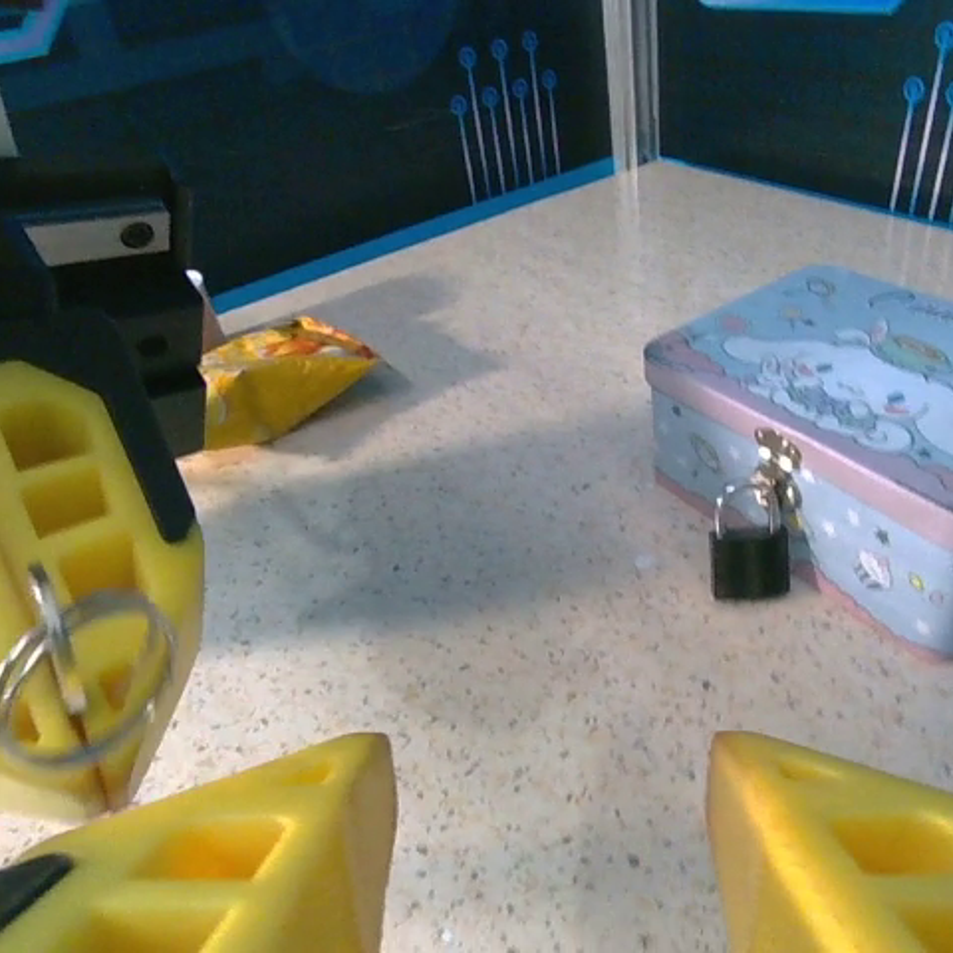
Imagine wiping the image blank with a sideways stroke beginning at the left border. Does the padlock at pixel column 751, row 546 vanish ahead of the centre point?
no
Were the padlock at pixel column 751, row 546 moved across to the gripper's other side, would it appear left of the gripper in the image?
yes
